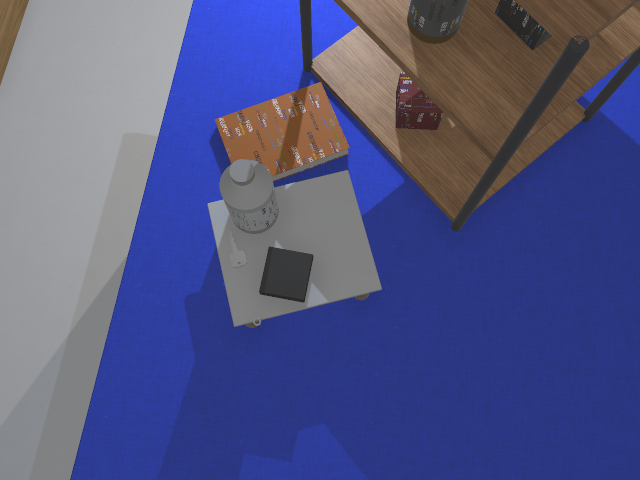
Operator: how much deeper in the frame is the box at (x=415, y=107) than the bottle at (x=249, y=196)
Robot: About 17.8cm
Operator: Give the range difference of the book at (x=285, y=132) relative to the spot at pixel (x=462, y=8).
Robot: About 28.1cm
Operator: Work out how far the spot at pixel (x=488, y=210) is from the camera's viewpoint.
Robot: About 103.0cm
Operator: How far off is the spot at pixel (x=215, y=471) from whoever took this picture?
Robot: About 92.5cm
Operator: Does the spot at pixel (x=453, y=202) sit beyond the 250cm mark from the camera? Return a boolean.
Robot: False
Operator: Measure the book at (x=285, y=132) to the bottle at (x=249, y=196), straight line.
Robot: About 25.5cm
